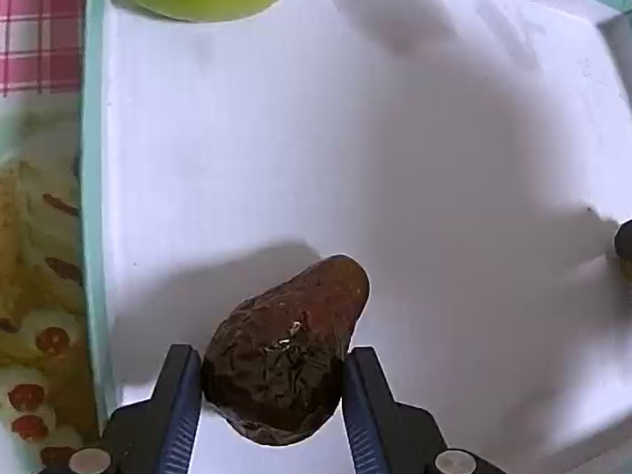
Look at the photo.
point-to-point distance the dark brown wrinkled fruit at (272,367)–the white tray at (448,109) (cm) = 13.0
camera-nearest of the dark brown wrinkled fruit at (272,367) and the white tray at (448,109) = dark brown wrinkled fruit
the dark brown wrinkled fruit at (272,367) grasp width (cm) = 2.8
